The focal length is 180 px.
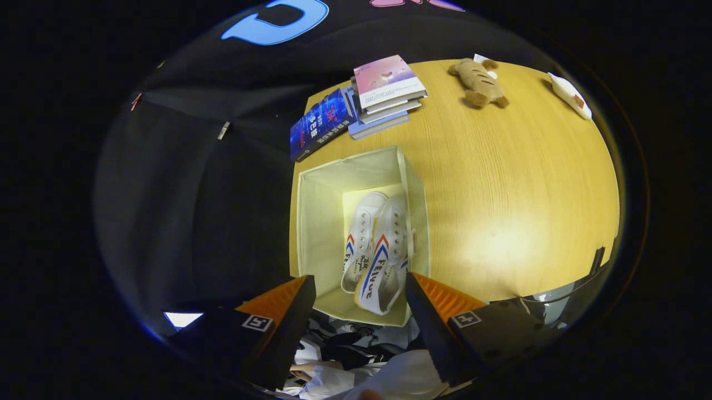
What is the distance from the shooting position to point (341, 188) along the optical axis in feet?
1.382

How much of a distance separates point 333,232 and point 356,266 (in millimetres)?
99

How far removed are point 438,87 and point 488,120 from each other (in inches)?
7.50

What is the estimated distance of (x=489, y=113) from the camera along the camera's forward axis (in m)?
0.307

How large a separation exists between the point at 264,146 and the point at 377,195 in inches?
32.48

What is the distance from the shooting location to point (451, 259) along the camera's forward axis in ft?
1.092

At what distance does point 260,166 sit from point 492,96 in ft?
3.387

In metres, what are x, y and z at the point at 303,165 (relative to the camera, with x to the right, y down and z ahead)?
(-0.195, -0.164, 0.587)

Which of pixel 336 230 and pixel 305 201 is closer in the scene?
pixel 305 201

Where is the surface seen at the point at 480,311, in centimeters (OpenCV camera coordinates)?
(6.4, 6.4, 6.6)

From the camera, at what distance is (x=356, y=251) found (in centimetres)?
38.2

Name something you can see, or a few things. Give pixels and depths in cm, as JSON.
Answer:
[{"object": "storage box", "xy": [317, 216], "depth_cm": 35.6}]

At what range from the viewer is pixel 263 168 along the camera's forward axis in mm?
861

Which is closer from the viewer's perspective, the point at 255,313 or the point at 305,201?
the point at 255,313

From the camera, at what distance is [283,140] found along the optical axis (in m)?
0.925

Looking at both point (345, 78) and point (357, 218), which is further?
point (345, 78)

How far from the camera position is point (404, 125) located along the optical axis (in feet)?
1.384

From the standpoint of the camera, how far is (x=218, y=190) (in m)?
0.665
